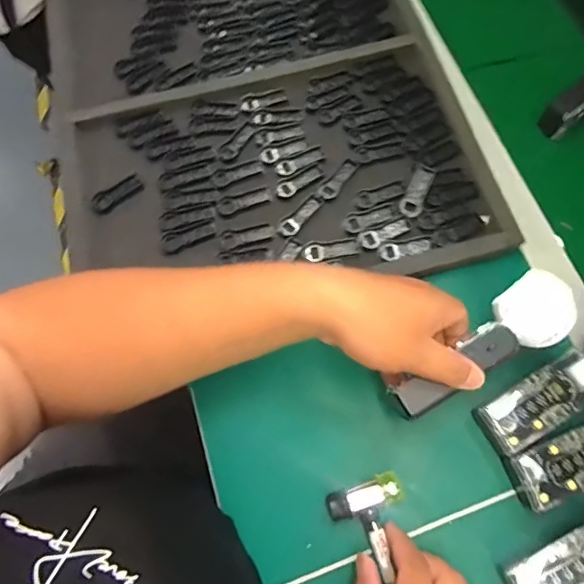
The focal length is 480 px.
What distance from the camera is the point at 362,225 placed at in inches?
18.71

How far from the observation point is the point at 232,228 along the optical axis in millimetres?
488

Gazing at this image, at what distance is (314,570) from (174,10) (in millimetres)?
625

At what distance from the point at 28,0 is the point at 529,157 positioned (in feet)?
2.752

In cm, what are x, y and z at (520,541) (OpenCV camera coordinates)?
(18.4, 19.8, 38.9)

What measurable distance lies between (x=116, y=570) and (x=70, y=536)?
0.027m

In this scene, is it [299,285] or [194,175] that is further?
[194,175]

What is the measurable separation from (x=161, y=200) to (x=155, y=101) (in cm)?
12.4

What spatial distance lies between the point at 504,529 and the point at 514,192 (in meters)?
0.323

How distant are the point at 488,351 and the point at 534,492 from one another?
0.119 meters

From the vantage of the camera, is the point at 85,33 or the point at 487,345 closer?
the point at 487,345

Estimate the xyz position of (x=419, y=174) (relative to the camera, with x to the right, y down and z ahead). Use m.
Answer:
(0.132, -0.122, 0.476)

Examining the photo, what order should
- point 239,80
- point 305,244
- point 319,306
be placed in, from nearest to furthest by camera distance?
point 319,306
point 305,244
point 239,80

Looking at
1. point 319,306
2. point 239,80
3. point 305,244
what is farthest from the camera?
point 239,80

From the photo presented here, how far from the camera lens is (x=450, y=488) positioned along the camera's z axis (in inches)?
16.30

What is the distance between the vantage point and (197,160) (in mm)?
514

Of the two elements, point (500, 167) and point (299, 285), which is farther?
point (500, 167)

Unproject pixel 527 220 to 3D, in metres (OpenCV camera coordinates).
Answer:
(0.251, -0.077, 0.488)

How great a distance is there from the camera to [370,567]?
1.240 ft

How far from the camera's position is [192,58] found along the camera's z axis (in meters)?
0.552

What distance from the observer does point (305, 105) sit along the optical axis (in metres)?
0.526

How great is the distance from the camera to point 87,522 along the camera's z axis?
0.868ft

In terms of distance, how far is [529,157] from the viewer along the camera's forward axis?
0.575 metres
